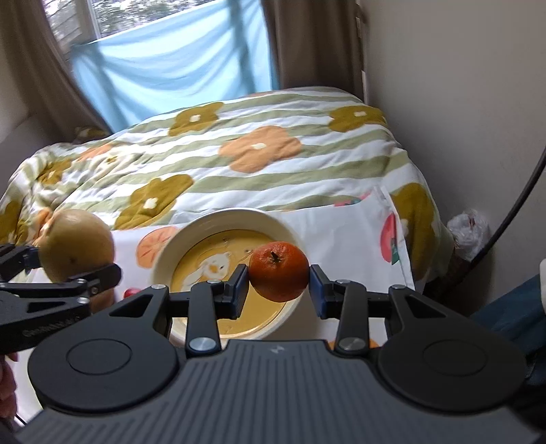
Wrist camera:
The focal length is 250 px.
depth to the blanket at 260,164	31.6 in.
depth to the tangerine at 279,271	5.1 in.
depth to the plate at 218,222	14.3 in.
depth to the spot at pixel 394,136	42.7 in.
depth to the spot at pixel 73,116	50.7 in.
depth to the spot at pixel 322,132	35.0 in.
